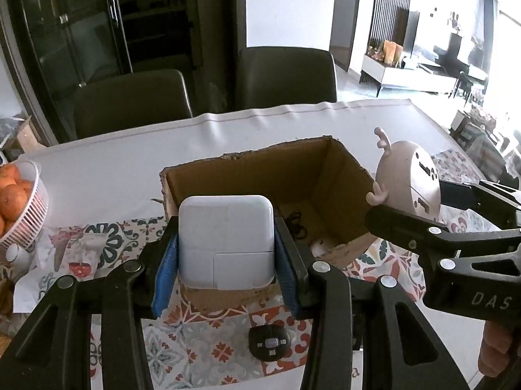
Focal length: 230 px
Need to know the nearer one: the brown cardboard box at (314, 179) or the patterned table cover. Use a full sentence.
Of the brown cardboard box at (314, 179) and the patterned table cover, nearest the camera position is the patterned table cover.
Determine the physical width of the white charger at (225, 234). Use cm. Tell me briefly.
The white charger at (225, 234) measures 4.2 centimetres across.
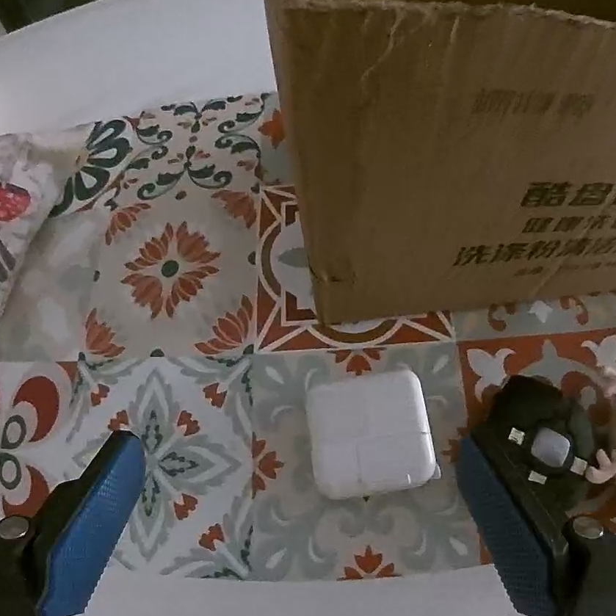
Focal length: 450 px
Need to know the nearer one: the white charger at (371, 444) or the cardboard box. Use a full sentence.
Of the white charger at (371, 444) and the cardboard box, nearest the camera position is the cardboard box.
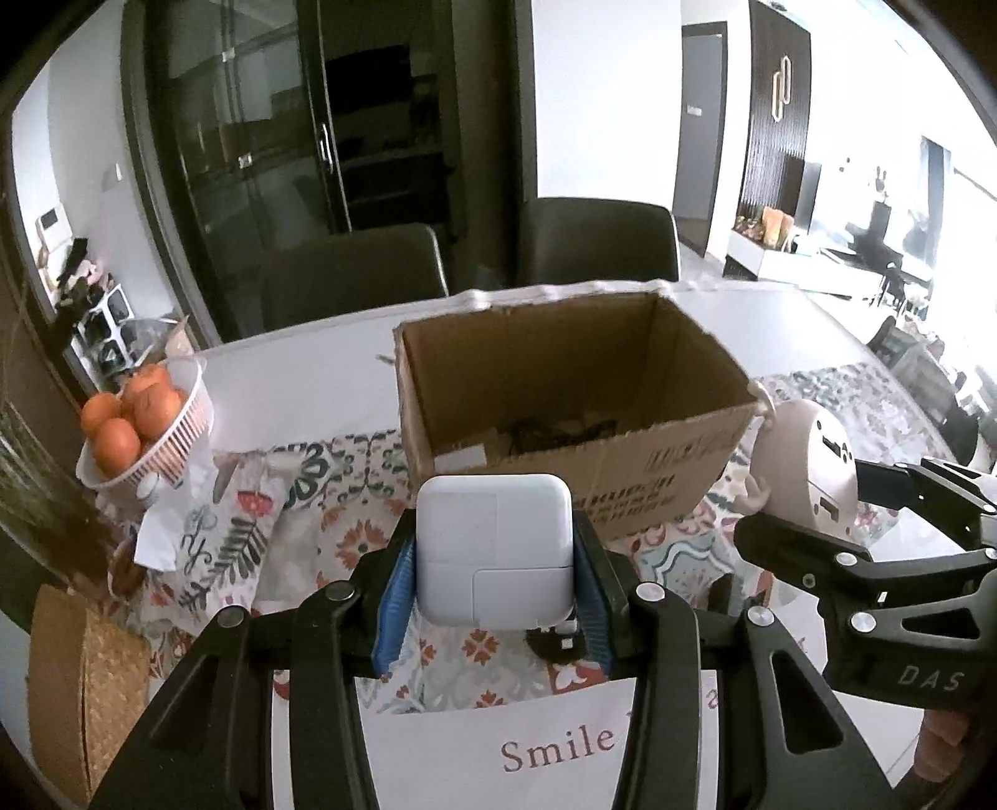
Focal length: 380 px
Need to know the nearer one: the cardboard box at (624, 367) or the white charger at (493, 538). Use a full sentence.
Of the cardboard box at (624, 367) and the white charger at (493, 538), nearest the camera position is the white charger.
